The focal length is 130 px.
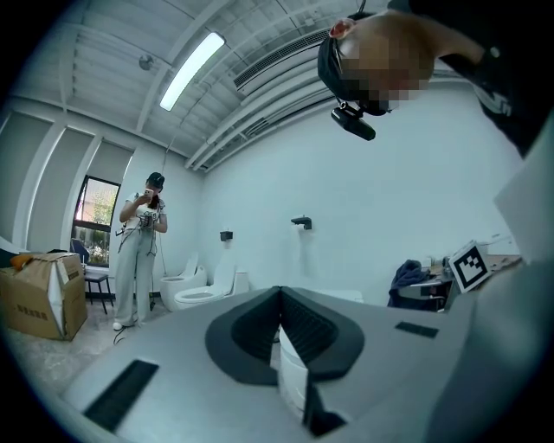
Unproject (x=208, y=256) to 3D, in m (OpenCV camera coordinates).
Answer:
(-1.182, 0.573, 2.010)

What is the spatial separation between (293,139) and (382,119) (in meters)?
1.033

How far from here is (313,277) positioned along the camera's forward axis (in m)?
1.092

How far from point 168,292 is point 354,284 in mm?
1988

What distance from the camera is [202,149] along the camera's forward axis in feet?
5.995

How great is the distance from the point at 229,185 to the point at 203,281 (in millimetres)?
1484

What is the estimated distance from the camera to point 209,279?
75.34 inches

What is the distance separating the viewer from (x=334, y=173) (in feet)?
3.724

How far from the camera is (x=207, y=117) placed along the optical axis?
1591 mm

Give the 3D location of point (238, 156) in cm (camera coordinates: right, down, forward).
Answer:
(-66.9, -111.3, 200.1)

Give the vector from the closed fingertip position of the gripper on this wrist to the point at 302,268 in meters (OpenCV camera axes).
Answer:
(0.214, 0.374, 1.051)

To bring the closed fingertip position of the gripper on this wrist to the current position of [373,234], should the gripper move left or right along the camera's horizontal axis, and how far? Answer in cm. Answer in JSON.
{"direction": "right", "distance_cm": 73.9}

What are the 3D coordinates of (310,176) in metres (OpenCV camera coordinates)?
(0.323, -0.473, 1.267)

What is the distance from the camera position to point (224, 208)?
1.939m

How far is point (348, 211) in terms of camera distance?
3.369 feet

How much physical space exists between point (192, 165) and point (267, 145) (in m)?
1.709

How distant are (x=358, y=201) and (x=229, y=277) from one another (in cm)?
138.8

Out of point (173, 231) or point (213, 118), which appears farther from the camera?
point (173, 231)

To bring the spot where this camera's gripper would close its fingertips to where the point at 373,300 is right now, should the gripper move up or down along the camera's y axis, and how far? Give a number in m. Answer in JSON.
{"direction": "down", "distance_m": 0.561}

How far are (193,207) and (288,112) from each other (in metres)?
2.311

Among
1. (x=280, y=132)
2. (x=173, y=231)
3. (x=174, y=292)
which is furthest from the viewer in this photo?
(x=173, y=231)

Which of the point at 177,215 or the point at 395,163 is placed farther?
the point at 177,215

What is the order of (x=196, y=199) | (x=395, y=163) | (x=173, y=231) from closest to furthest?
(x=395, y=163)
(x=173, y=231)
(x=196, y=199)

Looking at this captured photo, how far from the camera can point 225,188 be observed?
202.1 cm

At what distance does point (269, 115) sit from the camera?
1485 mm

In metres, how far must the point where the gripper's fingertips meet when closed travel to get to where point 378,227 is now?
1.094

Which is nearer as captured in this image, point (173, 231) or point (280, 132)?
point (280, 132)
